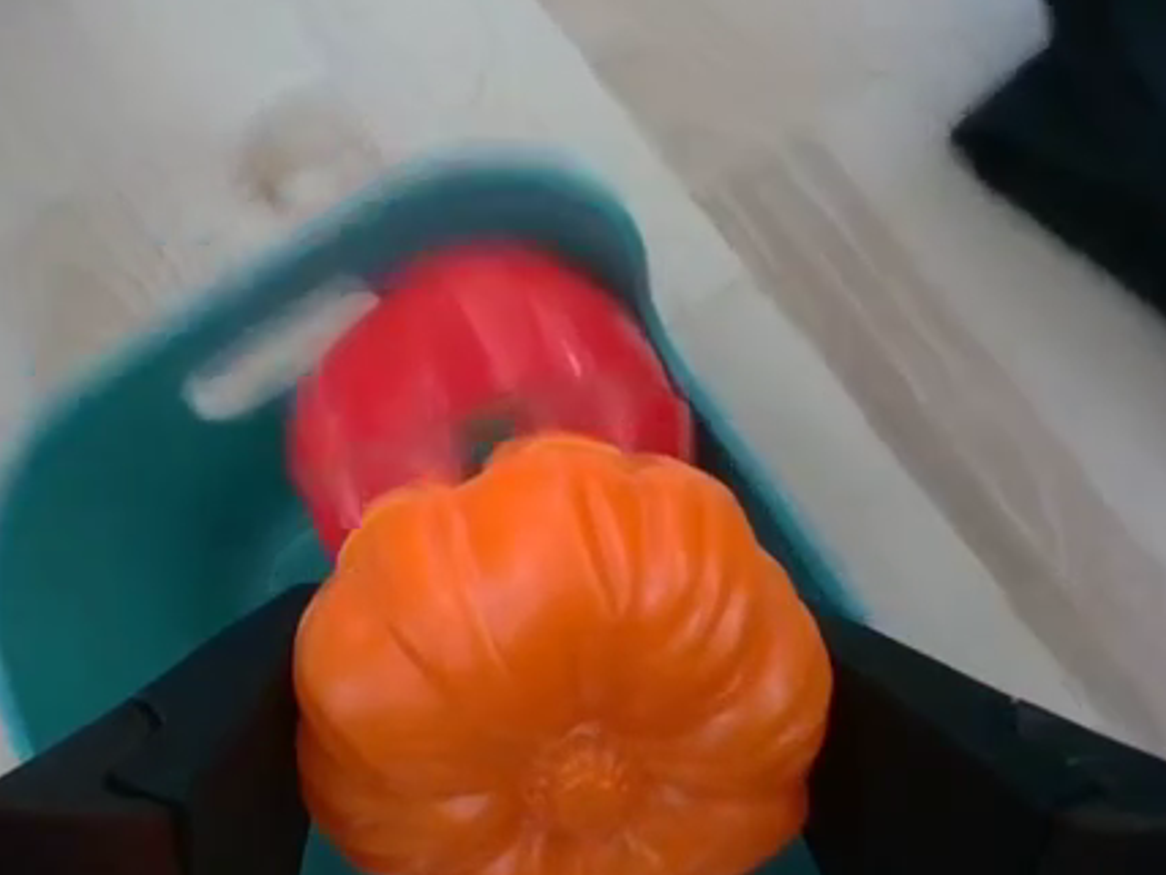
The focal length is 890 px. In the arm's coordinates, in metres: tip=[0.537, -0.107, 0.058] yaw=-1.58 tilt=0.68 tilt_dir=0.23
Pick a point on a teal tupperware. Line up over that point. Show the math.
Teal tupperware: at (148, 532)
Where the gripper would land: (559, 635)
Error right in the picture ≈ -0.066 m
Error up in the picture ≈ 0.019 m
Picture right, in the arm's axes = (cos(yaw), sin(yaw)) = (cos(-1.58), sin(-1.58)) = (-0.009, -1.000)
Picture up, in the arm's axes = (-sin(yaw), cos(yaw)) = (1.000, -0.009)
Move = error right · picture right + error up · picture up = -0.066 · (-0.009, -1.000) + 0.019 · (1.000, -0.009) = (0.020, 0.066) m
New position = tip + move = (0.537, -0.107) + (0.020, 0.066) = (0.557, -0.041) m
Distance to move = √(0.020² + 0.066²) = 0.069 m
Already lined up (within 0.02 m)? 0.069 ≥ 0.02, so no
